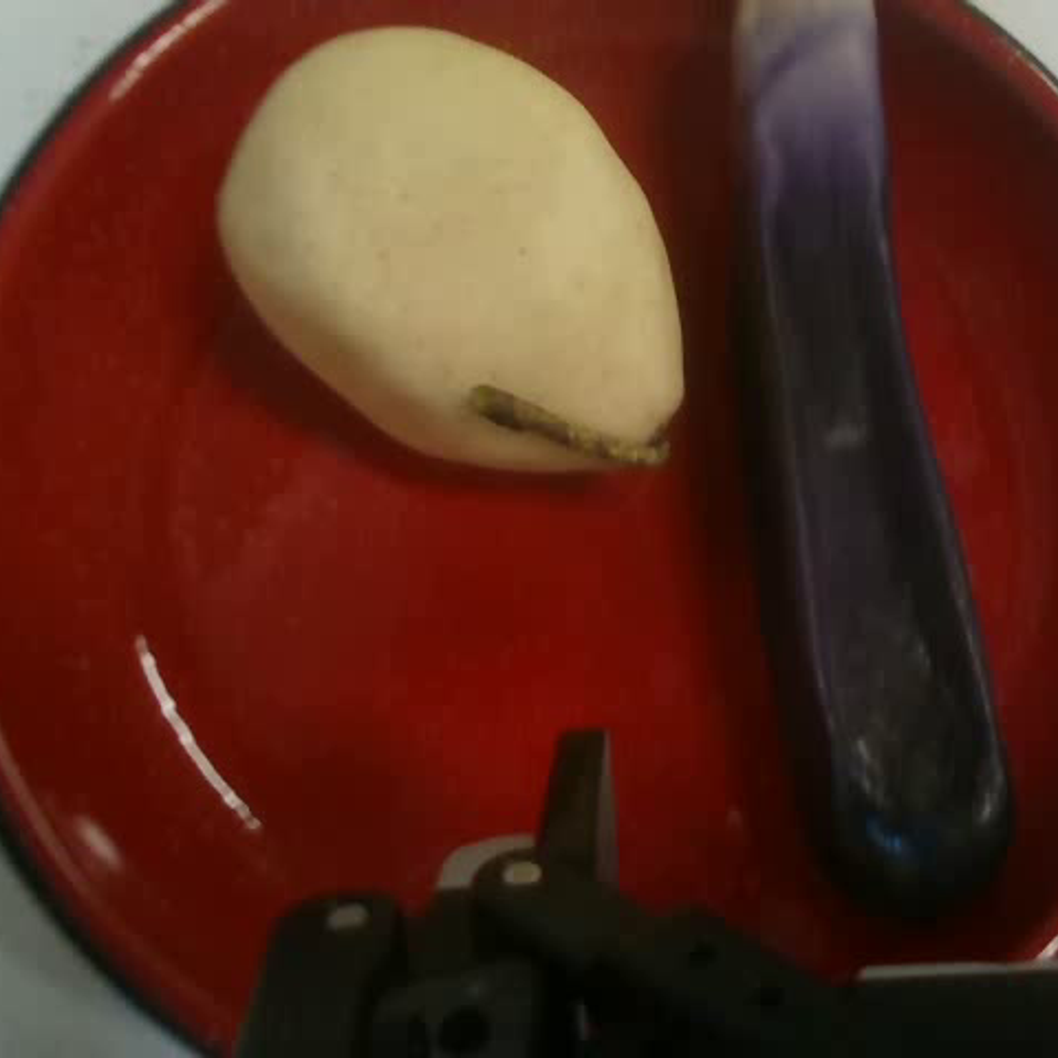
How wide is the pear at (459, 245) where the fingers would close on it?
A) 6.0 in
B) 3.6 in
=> B)
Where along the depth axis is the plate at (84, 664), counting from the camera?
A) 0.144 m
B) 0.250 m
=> B)
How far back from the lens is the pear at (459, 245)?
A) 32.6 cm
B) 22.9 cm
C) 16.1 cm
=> B)
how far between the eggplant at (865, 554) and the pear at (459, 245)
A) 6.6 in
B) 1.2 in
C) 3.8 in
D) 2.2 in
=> C)
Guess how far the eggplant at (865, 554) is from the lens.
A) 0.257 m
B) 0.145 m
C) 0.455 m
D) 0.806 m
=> A)
